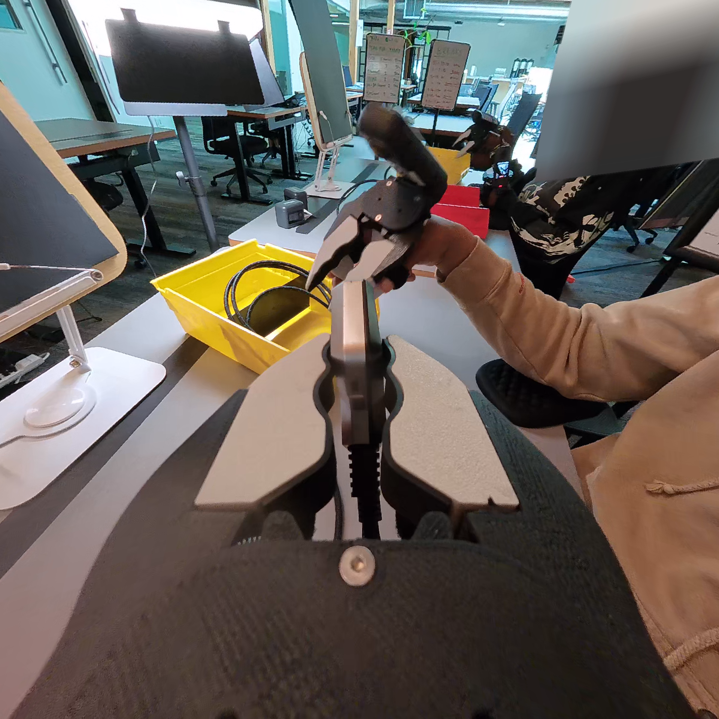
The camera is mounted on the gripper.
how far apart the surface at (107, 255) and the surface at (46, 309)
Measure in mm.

104 millimeters

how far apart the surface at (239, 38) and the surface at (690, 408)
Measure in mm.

681 millimeters

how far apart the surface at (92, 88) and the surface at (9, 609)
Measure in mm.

5946 millimeters

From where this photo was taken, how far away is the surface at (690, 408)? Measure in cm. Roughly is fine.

30 centimeters

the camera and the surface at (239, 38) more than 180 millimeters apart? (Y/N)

Y

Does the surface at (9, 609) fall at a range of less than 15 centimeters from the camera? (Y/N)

N

